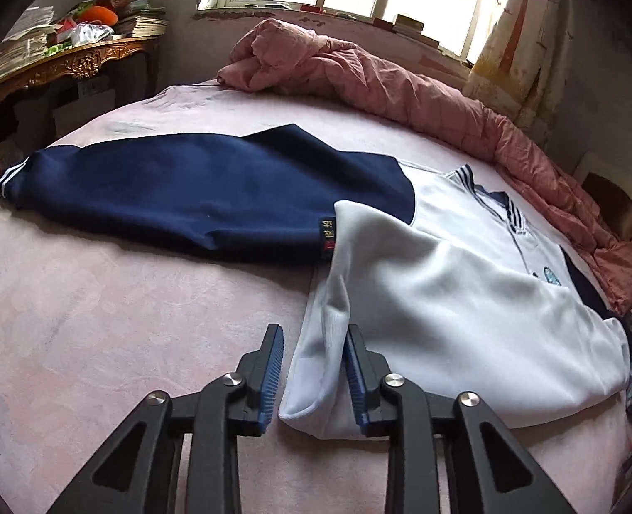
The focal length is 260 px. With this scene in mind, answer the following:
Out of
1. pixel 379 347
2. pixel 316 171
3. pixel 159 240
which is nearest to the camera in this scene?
pixel 379 347

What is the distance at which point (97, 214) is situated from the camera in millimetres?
139

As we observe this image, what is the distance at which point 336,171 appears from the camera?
0.264 meters

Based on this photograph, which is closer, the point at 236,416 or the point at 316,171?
the point at 236,416

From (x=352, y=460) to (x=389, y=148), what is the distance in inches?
18.94

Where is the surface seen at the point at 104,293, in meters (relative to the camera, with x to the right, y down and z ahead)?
(-0.125, 0.020, 0.111)

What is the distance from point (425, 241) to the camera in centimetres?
15.6

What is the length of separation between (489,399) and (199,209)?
23.3 centimetres

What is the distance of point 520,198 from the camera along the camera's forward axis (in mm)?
589

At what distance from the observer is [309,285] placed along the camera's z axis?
0.161 meters

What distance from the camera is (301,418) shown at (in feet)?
0.290

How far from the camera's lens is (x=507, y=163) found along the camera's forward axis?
2.128ft

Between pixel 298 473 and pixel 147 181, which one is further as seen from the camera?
pixel 147 181

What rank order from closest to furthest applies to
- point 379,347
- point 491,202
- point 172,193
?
1. point 379,347
2. point 172,193
3. point 491,202

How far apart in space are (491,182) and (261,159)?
61.6 centimetres

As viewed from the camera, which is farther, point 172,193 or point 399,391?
point 172,193

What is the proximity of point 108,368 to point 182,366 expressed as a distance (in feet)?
0.137

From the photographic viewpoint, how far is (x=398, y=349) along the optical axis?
4.63 inches

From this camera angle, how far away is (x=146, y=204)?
17.0 cm

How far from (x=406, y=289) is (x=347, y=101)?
693 millimetres

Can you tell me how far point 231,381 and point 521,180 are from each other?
3.140ft

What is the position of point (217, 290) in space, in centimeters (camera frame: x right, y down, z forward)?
(-5.7, 1.9, 14.0)

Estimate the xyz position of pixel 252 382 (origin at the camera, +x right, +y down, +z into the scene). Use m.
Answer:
(-0.020, 0.041, 0.074)
